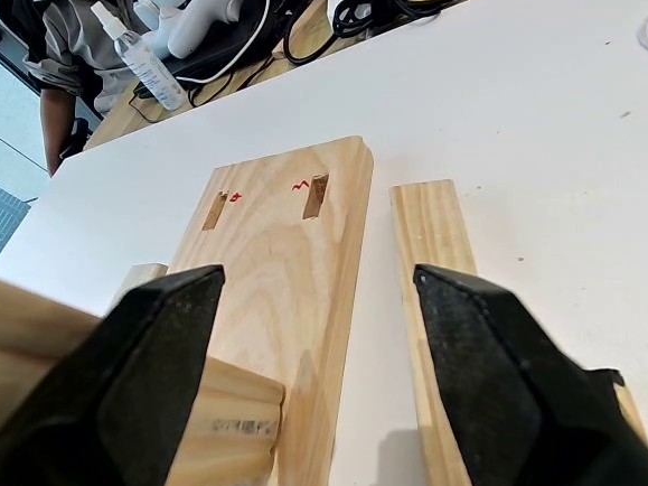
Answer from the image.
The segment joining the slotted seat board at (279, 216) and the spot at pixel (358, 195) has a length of 5.1 cm.
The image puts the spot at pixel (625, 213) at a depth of 16.0 cm.
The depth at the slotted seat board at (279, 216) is 20.9 cm.
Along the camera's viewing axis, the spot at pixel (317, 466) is 14.3 cm out.
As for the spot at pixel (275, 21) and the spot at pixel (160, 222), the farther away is the spot at pixel (275, 21).
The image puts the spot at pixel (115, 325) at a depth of 6.3 cm.
